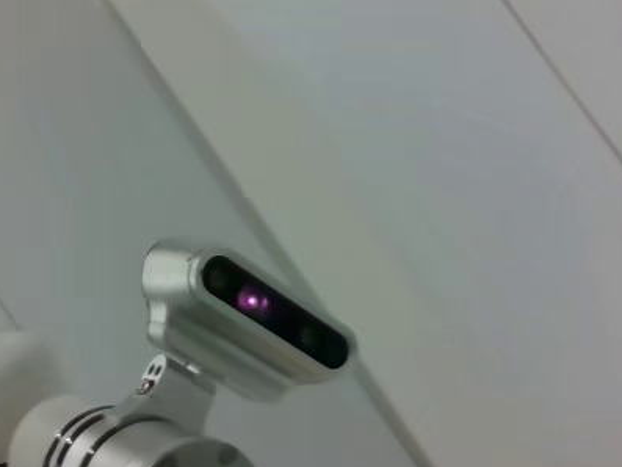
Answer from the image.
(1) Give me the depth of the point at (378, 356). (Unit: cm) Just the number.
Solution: 116.6
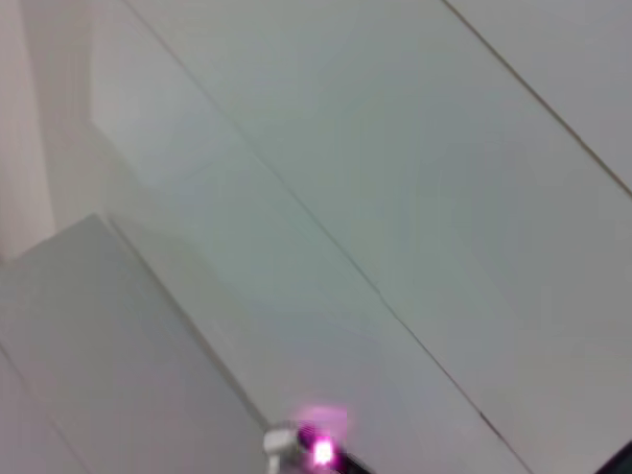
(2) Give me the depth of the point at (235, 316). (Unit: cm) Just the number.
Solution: 122.8
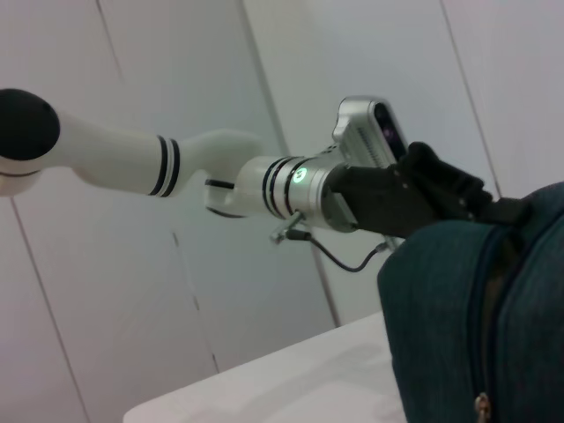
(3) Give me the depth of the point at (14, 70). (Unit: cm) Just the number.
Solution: 133.4
